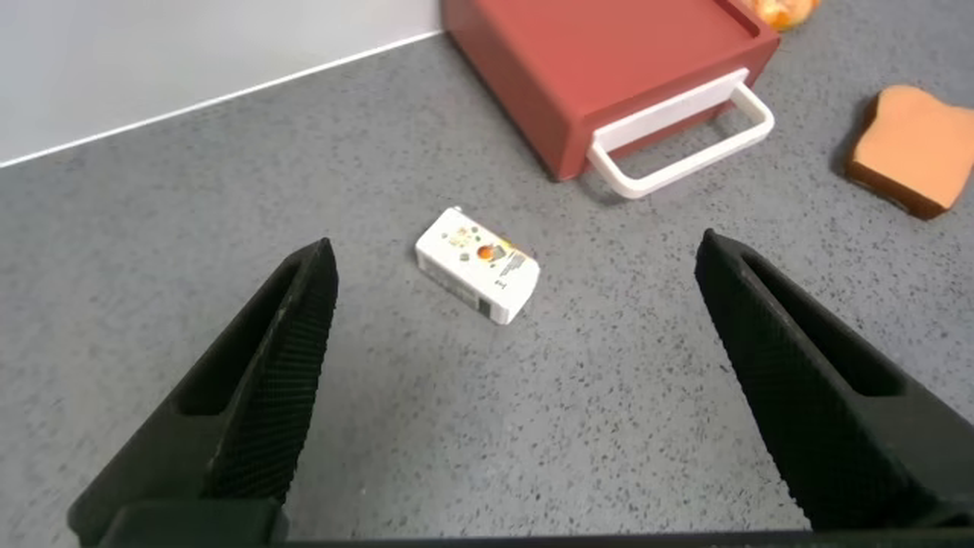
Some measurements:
Not the length, the width: how wide is the white handle in centimetres?
I'd put it at 5.9 cm.
What's the distance from my viewpoint to the white handle in centimetres?
About 37.8 cm.
